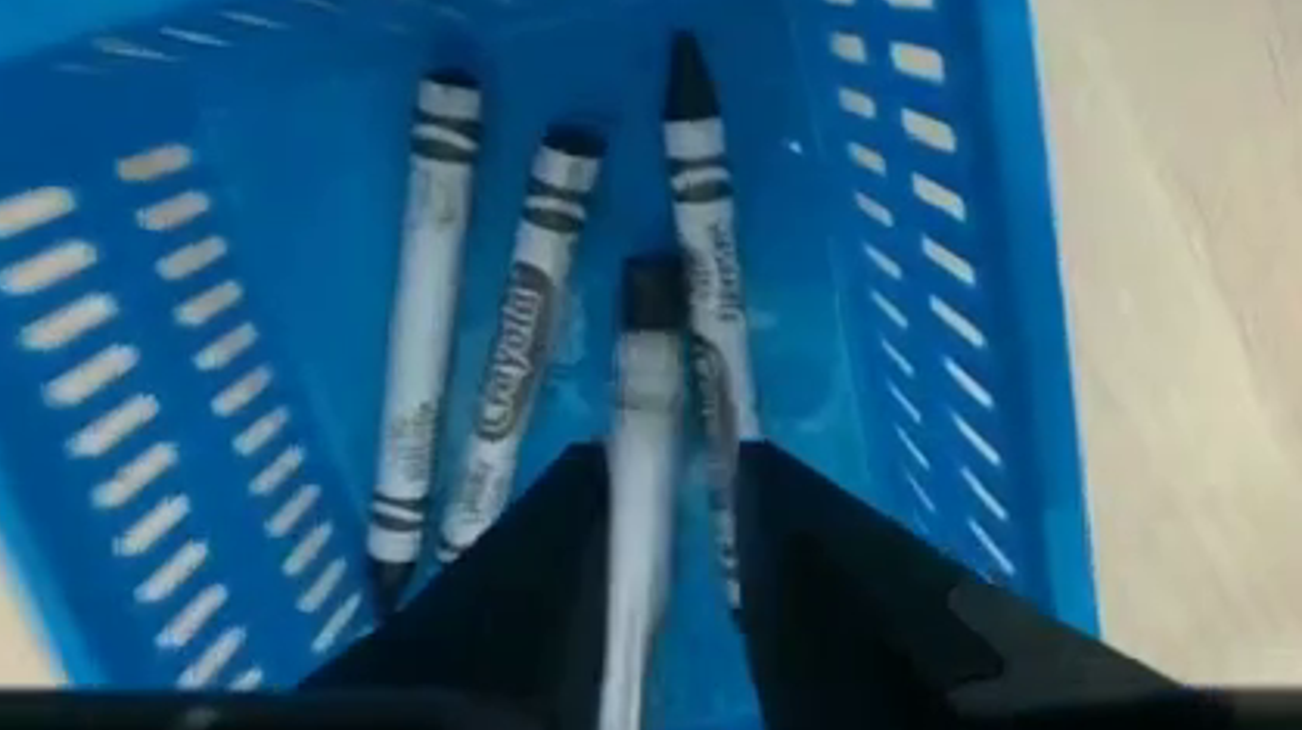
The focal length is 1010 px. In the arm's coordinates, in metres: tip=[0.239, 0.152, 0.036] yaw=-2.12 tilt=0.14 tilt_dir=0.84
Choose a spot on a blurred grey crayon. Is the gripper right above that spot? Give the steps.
Blurred grey crayon: pixel (644, 554)
Spot straight below the gripper: (691, 349)
Error right in the image ≈ -0.006 m
Error up in the image ≈ -0.029 m
Image right, in the arm's axes = (cos(yaw), sin(yaw)) = (cos(-2.12), sin(-2.12)) = (-0.522, -0.853)
Image up, in the arm's axes = (-sin(yaw), cos(yaw)) = (0.853, -0.522)
Move = error right * image right + error up * image up = -0.006 * (-0.522, -0.853) + (-0.029) * (0.853, -0.522) = (-0.022, 0.020) m
New position = tip + move = (0.239, 0.152) + (-0.022, 0.020) = (0.217, 0.172) m
Distance to move = sqrt((-0.022)^2 + 0.020^2) = 0.030 m
Lined up (within 0.02 m)? 0.030 >= 0.02, so no
